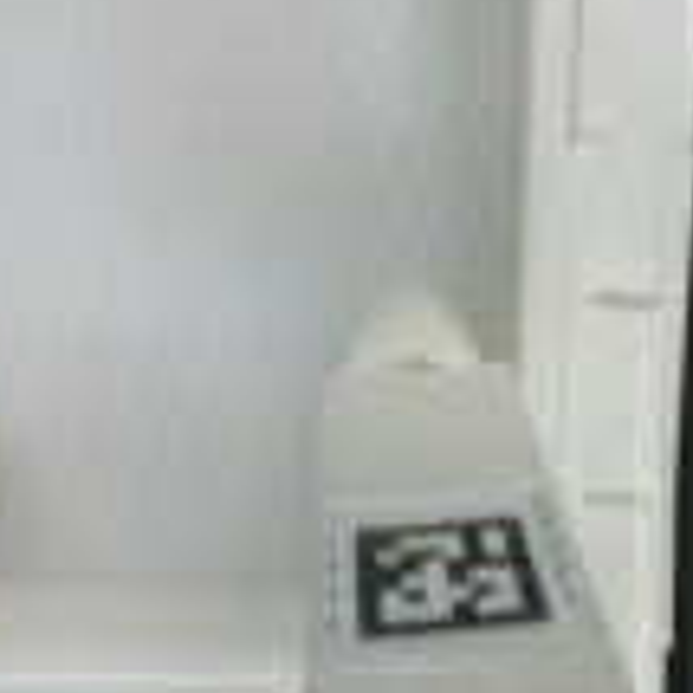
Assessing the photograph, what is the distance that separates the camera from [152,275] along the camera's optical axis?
20.7 cm

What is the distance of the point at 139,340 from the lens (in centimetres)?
20.9

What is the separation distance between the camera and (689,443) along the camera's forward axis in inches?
7.94

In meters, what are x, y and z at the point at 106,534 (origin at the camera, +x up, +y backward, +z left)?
(-0.022, -0.213, 0.049)

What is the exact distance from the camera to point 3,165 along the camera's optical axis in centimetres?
20.8

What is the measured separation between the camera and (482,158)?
0.653 feet

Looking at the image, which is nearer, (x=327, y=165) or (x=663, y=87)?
(x=663, y=87)

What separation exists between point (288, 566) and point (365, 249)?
0.040 meters

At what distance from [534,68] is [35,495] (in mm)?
112

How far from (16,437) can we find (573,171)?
115 mm

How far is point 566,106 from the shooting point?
6.73 inches

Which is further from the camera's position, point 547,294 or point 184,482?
point 184,482

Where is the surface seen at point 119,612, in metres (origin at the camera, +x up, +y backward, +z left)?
(-0.029, -0.203, 0.044)

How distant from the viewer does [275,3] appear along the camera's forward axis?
0.200 meters

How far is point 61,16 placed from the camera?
0.204m

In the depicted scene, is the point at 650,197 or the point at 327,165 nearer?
the point at 650,197

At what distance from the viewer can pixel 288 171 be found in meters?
0.203

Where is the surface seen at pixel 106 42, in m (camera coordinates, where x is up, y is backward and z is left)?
(0.033, -0.204, 0.046)

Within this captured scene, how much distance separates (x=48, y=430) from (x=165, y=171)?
0.038 metres

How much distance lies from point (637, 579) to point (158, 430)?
0.316ft

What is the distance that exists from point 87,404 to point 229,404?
0.028m
